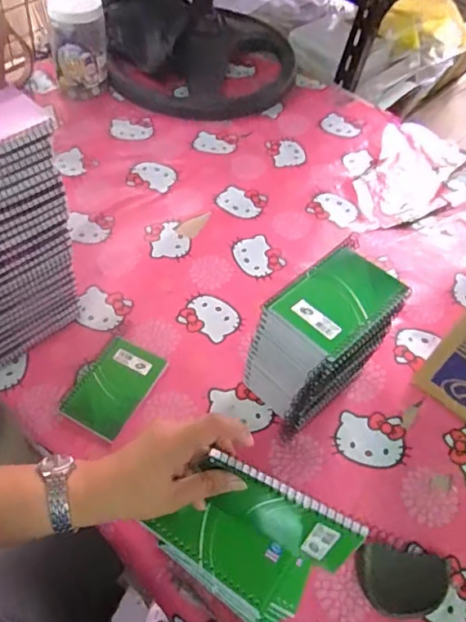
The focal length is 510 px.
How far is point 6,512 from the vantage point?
1.187ft

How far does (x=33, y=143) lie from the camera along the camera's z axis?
47.2 centimetres

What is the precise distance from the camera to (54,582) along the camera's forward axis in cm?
59.0

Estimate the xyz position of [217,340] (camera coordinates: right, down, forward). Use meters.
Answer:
(-0.025, 0.043, 0.695)

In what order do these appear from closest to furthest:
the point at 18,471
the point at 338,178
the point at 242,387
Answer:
the point at 18,471
the point at 242,387
the point at 338,178

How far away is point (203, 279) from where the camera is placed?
762 millimetres

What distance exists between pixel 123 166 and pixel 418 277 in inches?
20.29

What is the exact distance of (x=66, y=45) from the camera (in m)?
0.932

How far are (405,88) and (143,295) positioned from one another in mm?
929

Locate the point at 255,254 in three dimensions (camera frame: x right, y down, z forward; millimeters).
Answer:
(30, -84, 801)

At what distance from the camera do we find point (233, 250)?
0.801 meters

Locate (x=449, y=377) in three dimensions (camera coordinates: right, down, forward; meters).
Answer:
(0.252, 0.082, 0.638)

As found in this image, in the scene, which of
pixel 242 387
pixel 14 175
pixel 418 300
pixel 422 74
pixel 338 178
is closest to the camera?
pixel 14 175

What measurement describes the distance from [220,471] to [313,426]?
0.810ft

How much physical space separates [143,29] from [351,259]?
30.56 inches

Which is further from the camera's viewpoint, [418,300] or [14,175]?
[418,300]

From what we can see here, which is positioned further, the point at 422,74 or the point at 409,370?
the point at 422,74

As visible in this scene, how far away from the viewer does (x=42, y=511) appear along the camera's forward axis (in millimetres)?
372

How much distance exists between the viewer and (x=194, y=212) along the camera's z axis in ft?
2.755

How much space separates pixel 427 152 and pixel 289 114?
0.265 meters

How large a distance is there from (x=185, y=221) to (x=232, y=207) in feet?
0.288

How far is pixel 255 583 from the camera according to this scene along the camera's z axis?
433 mm

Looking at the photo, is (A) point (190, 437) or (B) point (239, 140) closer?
(A) point (190, 437)
